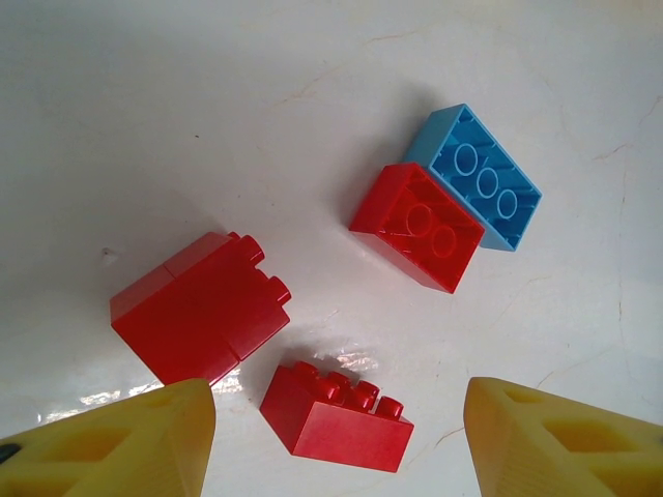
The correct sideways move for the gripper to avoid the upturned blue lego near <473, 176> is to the left.
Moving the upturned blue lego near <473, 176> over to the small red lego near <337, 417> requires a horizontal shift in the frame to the left.
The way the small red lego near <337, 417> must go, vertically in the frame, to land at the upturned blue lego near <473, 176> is up.
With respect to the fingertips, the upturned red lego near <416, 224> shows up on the right side of the frame.
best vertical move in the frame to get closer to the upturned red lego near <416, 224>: up
